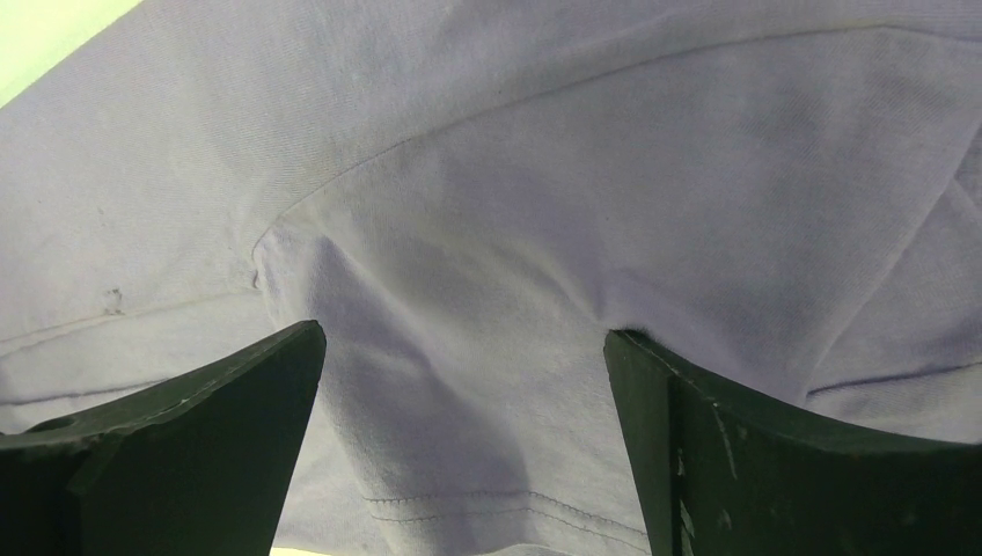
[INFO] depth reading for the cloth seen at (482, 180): 14.3 centimeters.
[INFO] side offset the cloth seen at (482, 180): Right 0.5 centimeters.
